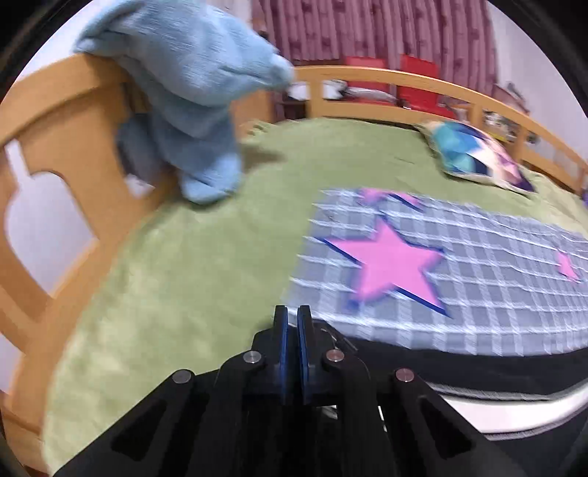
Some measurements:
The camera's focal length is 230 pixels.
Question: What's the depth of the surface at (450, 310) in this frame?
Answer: Its depth is about 21.3 centimeters.

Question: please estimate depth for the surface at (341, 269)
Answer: About 27.6 centimeters.

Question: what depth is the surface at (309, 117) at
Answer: 78.2 centimeters from the camera.

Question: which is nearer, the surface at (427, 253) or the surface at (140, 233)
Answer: The surface at (427, 253), by the look of it.

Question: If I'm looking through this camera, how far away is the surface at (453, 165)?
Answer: Maybe 42.9 centimeters.

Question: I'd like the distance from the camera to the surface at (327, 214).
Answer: Estimated at 36.3 centimeters.

